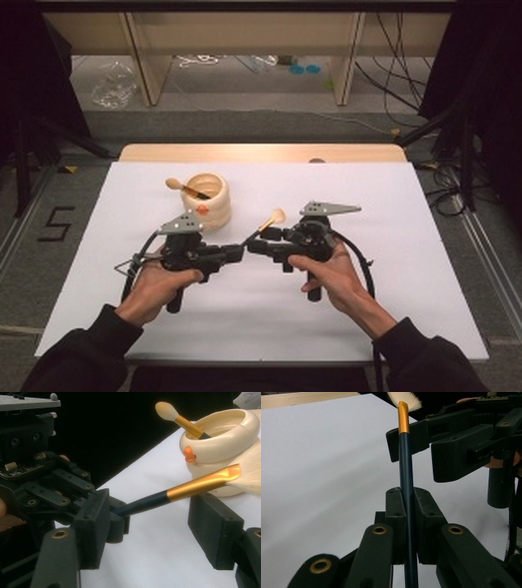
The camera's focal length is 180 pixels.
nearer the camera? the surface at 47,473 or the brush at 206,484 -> brush at 206,484
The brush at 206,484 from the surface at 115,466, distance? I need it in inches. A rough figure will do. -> 22
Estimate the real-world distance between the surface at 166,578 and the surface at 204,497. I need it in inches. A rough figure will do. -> 7
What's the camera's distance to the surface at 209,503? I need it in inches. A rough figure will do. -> 3
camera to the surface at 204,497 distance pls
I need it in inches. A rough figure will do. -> 3
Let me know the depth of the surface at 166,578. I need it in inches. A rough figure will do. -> 9
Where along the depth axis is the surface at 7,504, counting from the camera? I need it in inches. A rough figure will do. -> 6
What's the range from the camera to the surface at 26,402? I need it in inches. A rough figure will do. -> 6
